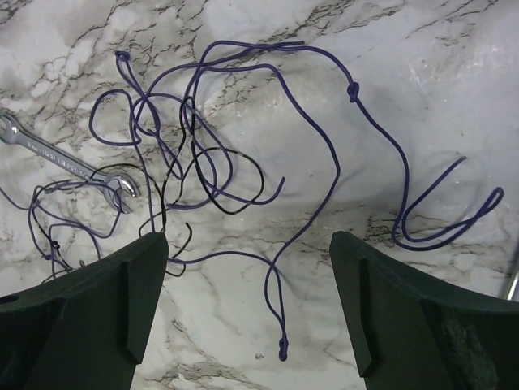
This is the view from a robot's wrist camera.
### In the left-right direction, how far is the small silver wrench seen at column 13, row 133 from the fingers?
20.0 centimetres left

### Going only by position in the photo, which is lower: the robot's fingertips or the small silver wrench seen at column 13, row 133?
the robot's fingertips

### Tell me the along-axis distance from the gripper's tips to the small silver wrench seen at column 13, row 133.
about 13.0 centimetres

